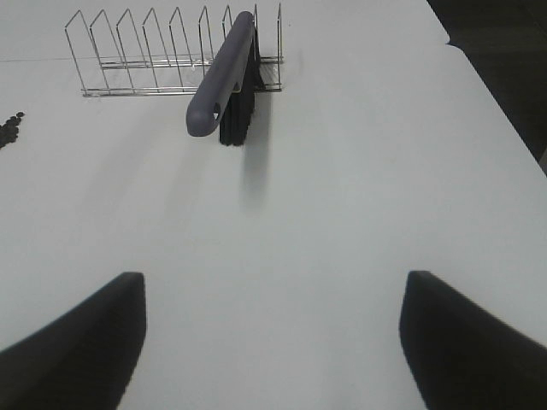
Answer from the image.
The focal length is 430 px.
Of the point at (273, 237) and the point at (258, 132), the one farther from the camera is the point at (258, 132).
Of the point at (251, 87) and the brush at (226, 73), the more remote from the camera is the point at (251, 87).
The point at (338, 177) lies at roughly 516 mm from the camera.
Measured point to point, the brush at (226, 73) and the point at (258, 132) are 131 mm apart.
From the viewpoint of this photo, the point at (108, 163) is 540 mm away.
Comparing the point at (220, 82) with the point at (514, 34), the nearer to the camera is the point at (220, 82).
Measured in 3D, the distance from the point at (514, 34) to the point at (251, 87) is 2402 mm.
